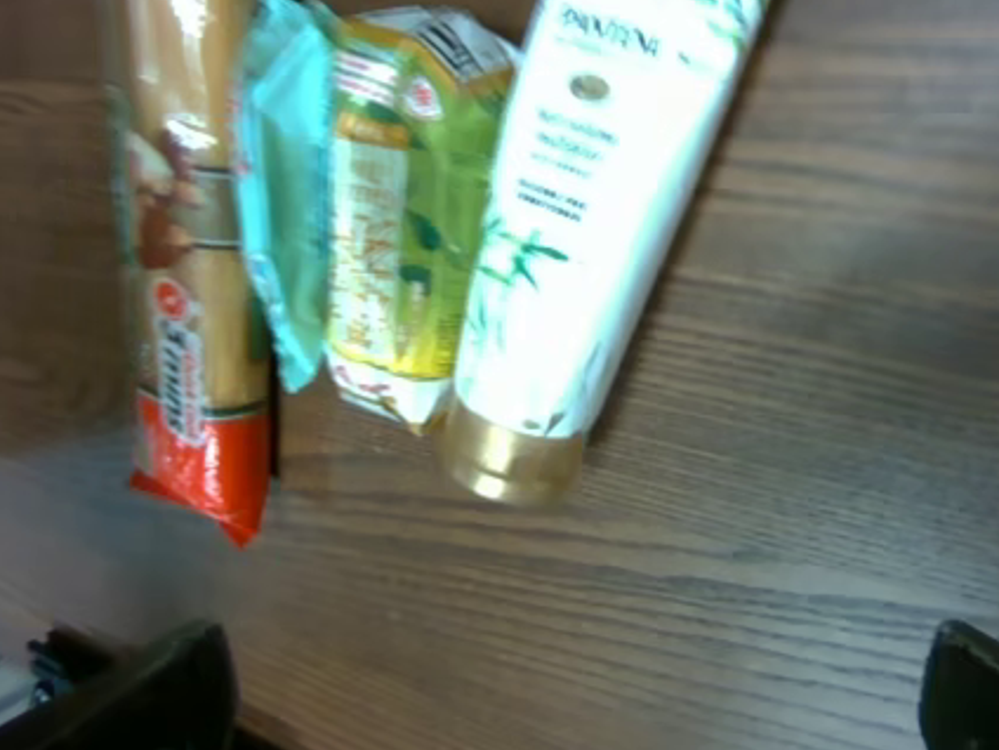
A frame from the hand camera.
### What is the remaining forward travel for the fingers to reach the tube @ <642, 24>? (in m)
Close to 0.159 m.

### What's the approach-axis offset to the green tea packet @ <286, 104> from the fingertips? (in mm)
About 197 mm, forward only.

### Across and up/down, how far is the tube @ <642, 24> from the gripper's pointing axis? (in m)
To line the gripper up with the tube @ <642, 24> in its own frame, it should move 0.017 m right and 0.074 m up.

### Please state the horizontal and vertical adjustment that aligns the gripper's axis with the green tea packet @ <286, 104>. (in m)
It's 0.098 m left and 0.050 m up in the gripper's frame.

